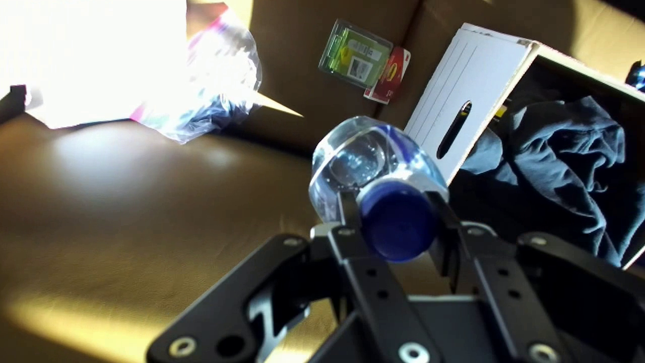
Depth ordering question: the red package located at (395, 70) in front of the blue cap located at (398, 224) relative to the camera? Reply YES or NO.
NO

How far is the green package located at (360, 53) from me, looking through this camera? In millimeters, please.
About 712 mm from the camera.

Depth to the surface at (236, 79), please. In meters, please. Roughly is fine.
Looks like 0.67 m.

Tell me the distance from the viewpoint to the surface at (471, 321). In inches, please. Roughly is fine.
4 in.

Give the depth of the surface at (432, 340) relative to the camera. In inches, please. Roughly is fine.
3 in or so.

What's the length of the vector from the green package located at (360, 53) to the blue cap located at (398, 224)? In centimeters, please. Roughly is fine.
62 cm

